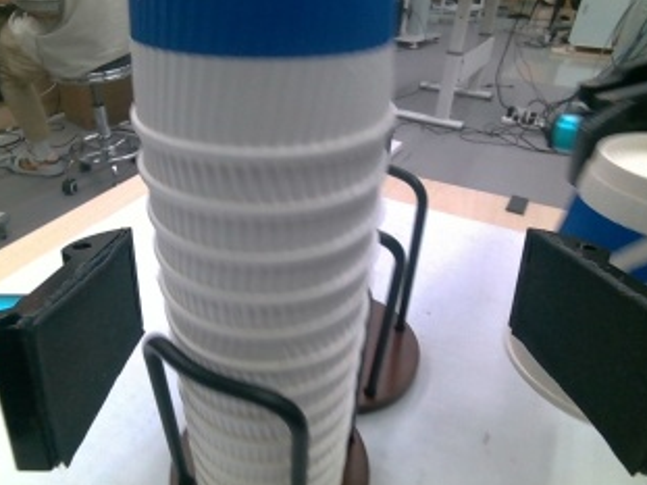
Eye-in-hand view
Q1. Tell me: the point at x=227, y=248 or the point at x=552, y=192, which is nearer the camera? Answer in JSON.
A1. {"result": "point at x=227, y=248"}

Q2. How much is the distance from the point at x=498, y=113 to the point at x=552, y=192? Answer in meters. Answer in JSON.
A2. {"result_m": 1.039}

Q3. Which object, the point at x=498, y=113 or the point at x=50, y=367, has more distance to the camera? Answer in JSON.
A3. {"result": "point at x=498, y=113"}

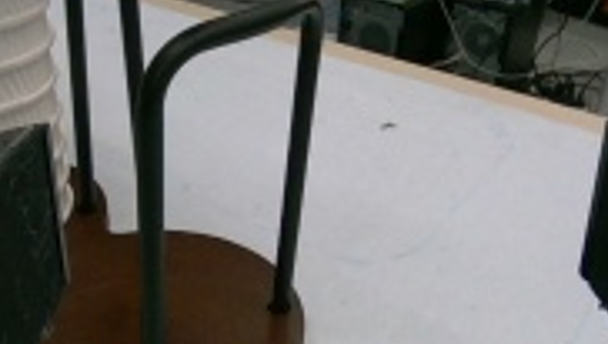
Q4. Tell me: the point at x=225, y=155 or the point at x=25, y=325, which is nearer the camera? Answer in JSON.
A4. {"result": "point at x=25, y=325"}

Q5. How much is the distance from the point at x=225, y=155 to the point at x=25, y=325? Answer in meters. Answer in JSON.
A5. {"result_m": 0.285}

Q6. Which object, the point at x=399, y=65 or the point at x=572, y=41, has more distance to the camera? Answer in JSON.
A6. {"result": "point at x=572, y=41"}

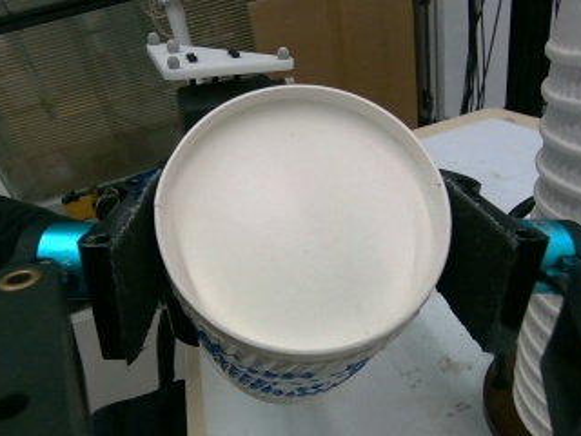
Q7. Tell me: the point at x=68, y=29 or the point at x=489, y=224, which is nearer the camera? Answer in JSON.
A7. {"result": "point at x=489, y=224"}

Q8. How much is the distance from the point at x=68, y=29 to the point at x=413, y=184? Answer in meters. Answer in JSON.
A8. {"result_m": 2.437}

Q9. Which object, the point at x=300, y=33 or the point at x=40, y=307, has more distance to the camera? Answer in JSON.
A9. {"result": "point at x=300, y=33"}

